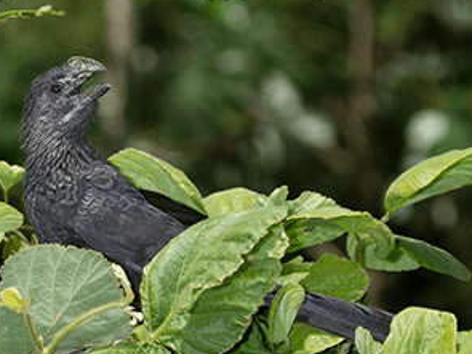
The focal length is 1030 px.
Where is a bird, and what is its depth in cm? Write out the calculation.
Location: (114, 201)
Opposite edges: (21, 127), (383, 338)
Size in the image = sqrt((383 - 21)**2 + (338 - 127)**2) = 419 px
Actual size ~ 27.8 cm
Distance from the camera = focal length * actual size / size in the image = 1030 * 27.8 / 419 = 68.3 cm
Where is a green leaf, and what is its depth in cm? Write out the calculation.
Location: (202, 258)
Opposite edges: (143, 303), (284, 207)
Size in the image = sqrt((284 - 143)**2 + (303 - 207)**2) = 171 px
Actual size ~ 8.7 cm
Distance from the camera = focal length * actual size / size in the image = 1030 * 8.7 / 171 = 52.4 cm
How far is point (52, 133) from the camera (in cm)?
71.0
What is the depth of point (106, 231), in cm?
66.3
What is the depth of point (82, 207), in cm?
67.6
